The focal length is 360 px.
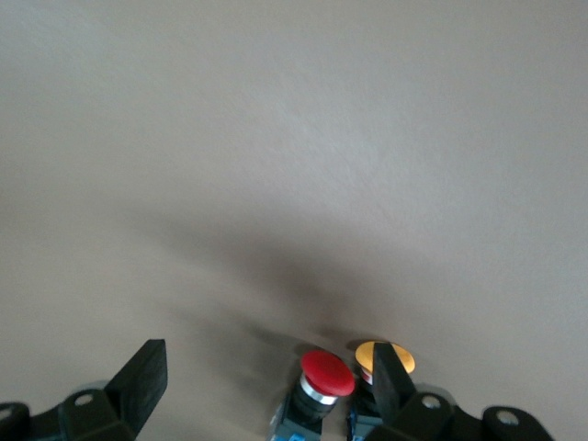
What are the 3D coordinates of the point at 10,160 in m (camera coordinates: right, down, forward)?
(-0.219, -0.047, 0.269)

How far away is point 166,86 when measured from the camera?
255 mm

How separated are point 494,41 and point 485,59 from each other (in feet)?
0.041

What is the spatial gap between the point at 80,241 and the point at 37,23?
163mm

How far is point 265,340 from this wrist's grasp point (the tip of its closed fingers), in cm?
10.4

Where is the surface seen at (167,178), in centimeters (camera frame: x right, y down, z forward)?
(-9.4, -3.2, 26.0)

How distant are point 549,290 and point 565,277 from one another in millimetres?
14

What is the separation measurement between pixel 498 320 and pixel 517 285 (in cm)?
2.8

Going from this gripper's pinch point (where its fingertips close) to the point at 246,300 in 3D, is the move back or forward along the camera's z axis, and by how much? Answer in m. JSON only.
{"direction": "forward", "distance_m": 0.099}

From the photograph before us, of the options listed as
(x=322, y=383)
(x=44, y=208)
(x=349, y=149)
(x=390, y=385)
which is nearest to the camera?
(x=390, y=385)

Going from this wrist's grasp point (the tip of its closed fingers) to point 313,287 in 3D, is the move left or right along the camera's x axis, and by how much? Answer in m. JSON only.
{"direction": "right", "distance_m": 0.023}

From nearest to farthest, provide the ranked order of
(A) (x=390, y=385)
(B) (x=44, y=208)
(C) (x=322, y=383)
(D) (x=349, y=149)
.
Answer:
(A) (x=390, y=385) < (C) (x=322, y=383) < (D) (x=349, y=149) < (B) (x=44, y=208)

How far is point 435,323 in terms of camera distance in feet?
0.828

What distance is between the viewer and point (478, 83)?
23.8cm

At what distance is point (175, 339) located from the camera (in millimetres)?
269

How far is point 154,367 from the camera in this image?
138 millimetres

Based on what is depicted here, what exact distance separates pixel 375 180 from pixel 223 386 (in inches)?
7.50

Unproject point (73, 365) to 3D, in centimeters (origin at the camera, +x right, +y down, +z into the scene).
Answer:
(-17.6, 11.3, 27.8)

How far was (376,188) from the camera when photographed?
249 millimetres

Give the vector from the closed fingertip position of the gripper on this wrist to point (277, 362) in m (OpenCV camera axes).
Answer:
(-0.003, 0.045, 0.101)

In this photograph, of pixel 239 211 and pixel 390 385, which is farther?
pixel 239 211

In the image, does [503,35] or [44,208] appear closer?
[503,35]

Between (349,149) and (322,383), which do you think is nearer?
(322,383)

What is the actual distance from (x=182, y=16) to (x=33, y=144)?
148 millimetres

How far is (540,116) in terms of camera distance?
236 millimetres

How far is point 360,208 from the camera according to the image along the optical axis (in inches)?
9.86

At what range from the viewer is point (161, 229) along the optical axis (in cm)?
26.4
